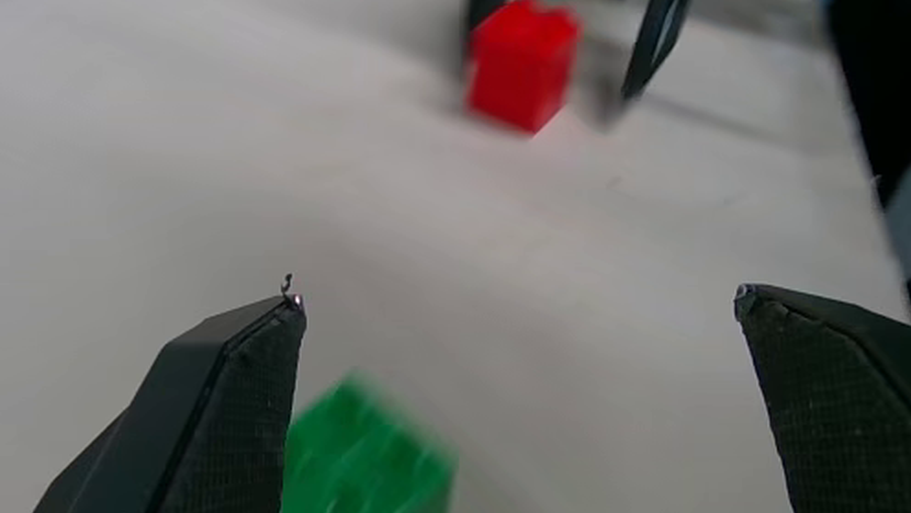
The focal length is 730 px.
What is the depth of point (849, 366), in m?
0.075
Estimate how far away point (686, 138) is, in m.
0.306
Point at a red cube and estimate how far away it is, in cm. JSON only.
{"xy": [522, 48], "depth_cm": 27.0}
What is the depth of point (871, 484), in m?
0.071
